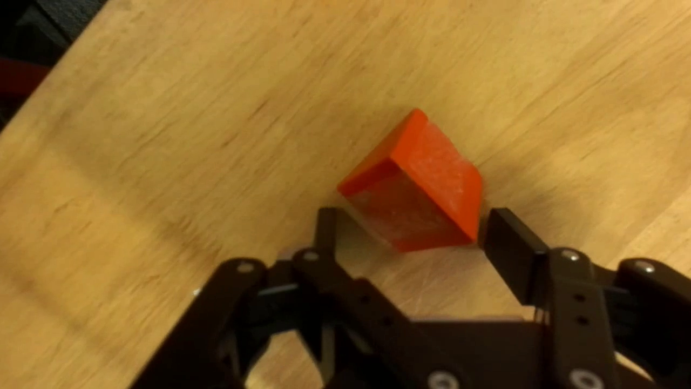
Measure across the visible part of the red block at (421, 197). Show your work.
Real size ≈ 4.1 cm
Edge pixels: (382, 237), (462, 157)
Size in the image = √((462 - 382)² + (237 - 157)²) = 113 px
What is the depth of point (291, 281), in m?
0.116
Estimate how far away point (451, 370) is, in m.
0.070
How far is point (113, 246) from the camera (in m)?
0.162
